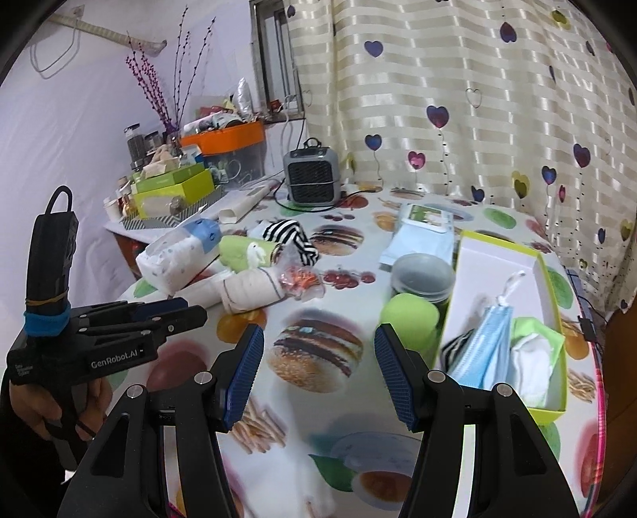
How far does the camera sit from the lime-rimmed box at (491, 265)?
Approximately 314 millimeters
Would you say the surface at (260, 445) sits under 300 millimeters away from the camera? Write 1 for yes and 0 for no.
1
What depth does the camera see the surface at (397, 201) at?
Approximately 545 millimeters
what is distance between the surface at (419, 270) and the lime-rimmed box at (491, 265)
Approximately 183 millimeters
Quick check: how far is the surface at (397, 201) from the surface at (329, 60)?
Approximately 417 millimeters
